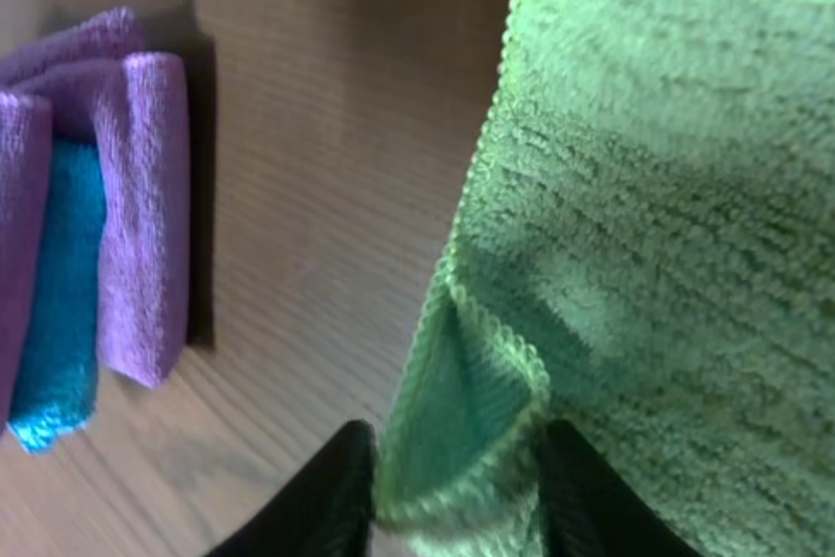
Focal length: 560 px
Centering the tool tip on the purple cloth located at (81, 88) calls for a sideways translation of 13 cm left.
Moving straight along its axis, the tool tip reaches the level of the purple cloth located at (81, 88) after 12 cm.
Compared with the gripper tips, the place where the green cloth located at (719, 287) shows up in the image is higher.
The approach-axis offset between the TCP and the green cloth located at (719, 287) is 1 cm.
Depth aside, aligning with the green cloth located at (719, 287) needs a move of 4 cm right and 3 cm up.
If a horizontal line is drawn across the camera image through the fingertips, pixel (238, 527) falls below it.
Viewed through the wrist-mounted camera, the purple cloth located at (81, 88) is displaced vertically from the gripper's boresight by 5 cm up.
